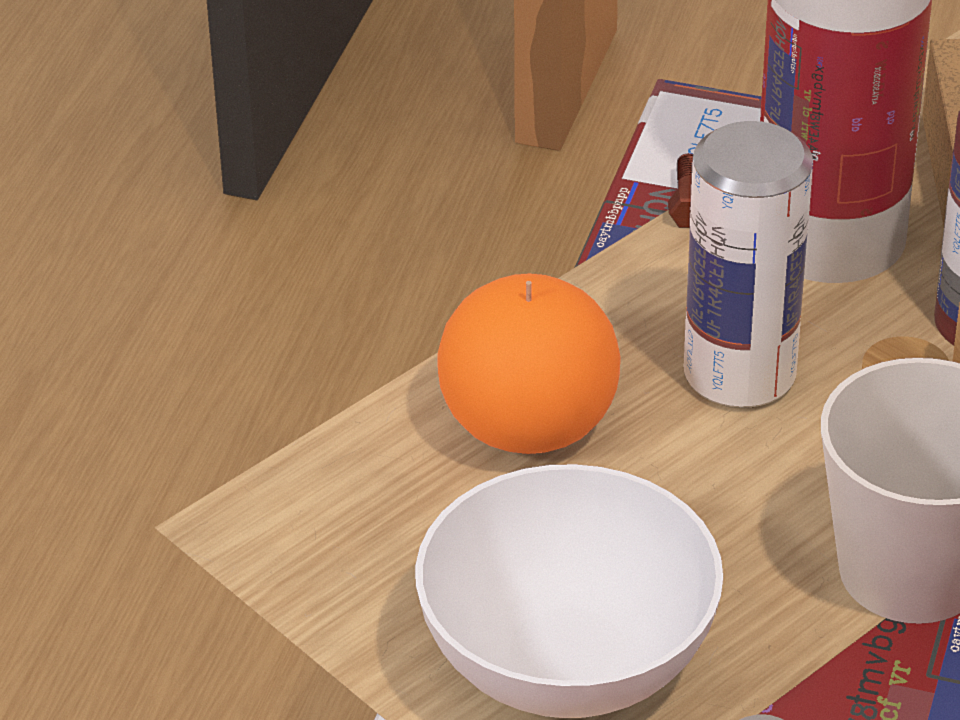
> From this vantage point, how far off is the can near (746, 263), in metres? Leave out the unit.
1.35
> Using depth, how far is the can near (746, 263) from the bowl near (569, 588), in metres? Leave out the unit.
0.17
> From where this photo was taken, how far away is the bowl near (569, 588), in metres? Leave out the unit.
1.32
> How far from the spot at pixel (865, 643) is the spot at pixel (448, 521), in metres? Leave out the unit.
0.19
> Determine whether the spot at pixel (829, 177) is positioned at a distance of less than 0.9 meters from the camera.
no
